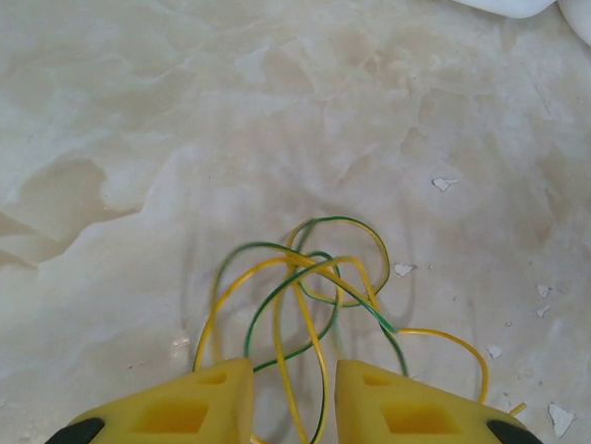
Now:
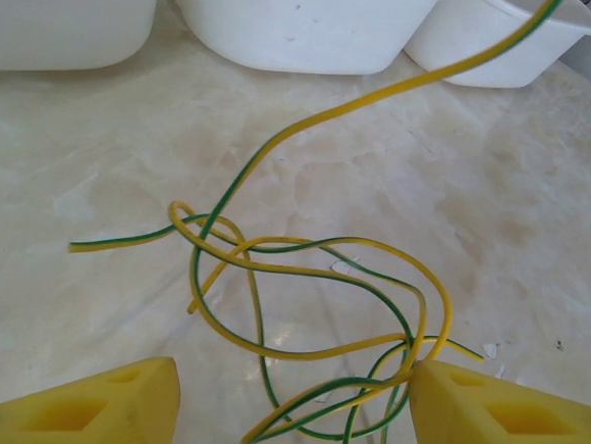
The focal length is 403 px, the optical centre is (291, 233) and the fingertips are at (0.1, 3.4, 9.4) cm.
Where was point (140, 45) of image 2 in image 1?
out of view
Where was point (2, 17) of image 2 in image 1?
out of view
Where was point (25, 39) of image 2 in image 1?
out of view
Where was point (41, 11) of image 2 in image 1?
out of view
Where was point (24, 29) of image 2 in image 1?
out of view
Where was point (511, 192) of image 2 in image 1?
out of view
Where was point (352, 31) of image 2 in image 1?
out of view
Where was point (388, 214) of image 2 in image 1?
[492, 152]
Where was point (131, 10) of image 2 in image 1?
out of view
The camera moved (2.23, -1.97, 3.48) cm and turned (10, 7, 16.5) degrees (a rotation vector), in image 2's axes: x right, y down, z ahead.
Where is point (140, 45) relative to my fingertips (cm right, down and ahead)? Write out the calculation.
Match in image 1: out of view, so can't triangulate
Depth ≈ 18.0 cm
Right of the camera ≈ -6.9 cm
Down from the camera ≈ -8.5 cm
Offset = (right, down, depth) - fingertips = (-6.9, -8.5, 18.0) - (0.1, 3.4, 9.4) = (-7.0, -11.9, 8.6) cm
Would the fingertips close on that exact spot? no
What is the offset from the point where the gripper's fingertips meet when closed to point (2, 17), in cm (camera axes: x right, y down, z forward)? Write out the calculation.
Match in image 1: out of view, so can't triangulate
Depth ≈ 13.4 cm
Right of the camera ≈ -9.8 cm
Down from the camera ≈ -7.3 cm
Offset = (right, down, depth) - fingertips = (-9.8, -7.3, 13.4) - (0.1, 3.4, 9.4) = (-9.9, -10.7, 4.0) cm
Would the fingertips close on that exact spot? no
